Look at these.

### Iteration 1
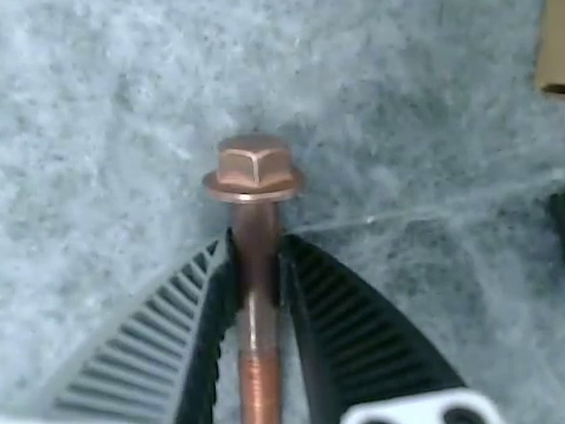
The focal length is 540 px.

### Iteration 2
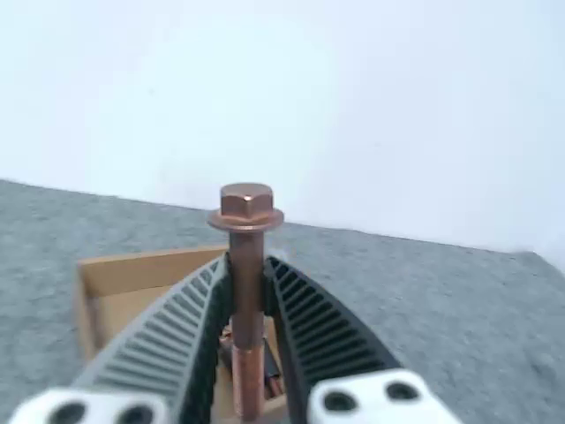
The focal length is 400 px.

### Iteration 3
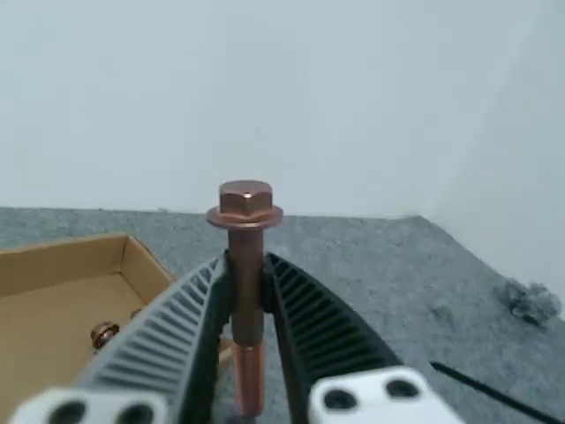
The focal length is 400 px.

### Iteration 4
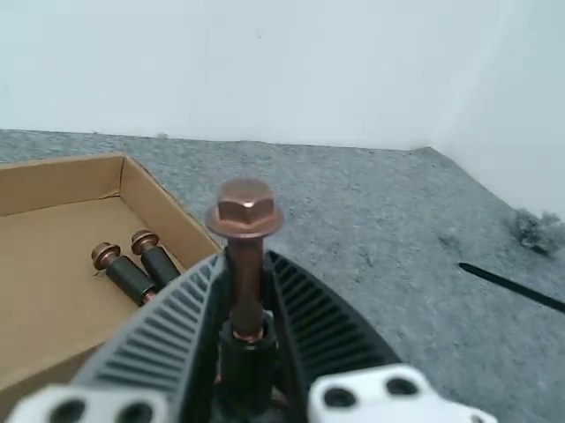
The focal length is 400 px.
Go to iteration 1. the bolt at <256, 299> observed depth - 12 cm
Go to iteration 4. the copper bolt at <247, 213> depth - 10 cm
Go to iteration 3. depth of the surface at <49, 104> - 39 cm
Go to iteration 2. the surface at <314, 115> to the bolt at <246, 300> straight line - 41 cm
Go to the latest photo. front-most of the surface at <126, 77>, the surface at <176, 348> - the surface at <176, 348>
